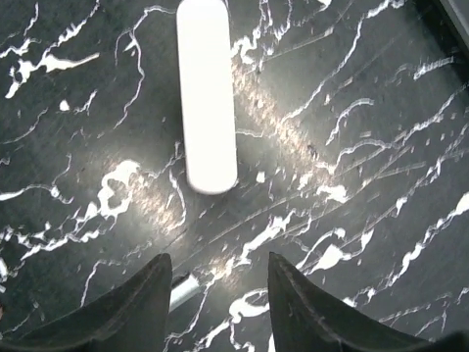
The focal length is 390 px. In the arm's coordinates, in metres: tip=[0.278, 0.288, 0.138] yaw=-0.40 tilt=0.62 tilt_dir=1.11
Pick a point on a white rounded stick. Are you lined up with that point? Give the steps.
White rounded stick: pixel (201, 14)
Spot straight below the gripper: (214, 197)
Gap right in the picture ~ -0.007 m
Gap up in the picture ~ 0.106 m
Picture right, in the arm's axes = (cos(yaw), sin(yaw)) = (cos(-0.40), sin(-0.40)) = (0.921, -0.389)
Picture up, in the arm's axes = (-sin(yaw), cos(yaw)) = (0.389, 0.921)
Move = gap right * picture right + gap up * picture up = -0.007 * (0.921, -0.389) + 0.106 * (0.389, 0.921) = (0.035, 0.100) m
Target = tip + move = (0.278, 0.288) + (0.035, 0.100) = (0.313, 0.388) m
Length of the move = sqrt(0.035**2 + 0.100**2) = 0.106 m
Lined up (within 0.02 m)? 0.106 >= 0.02, so no
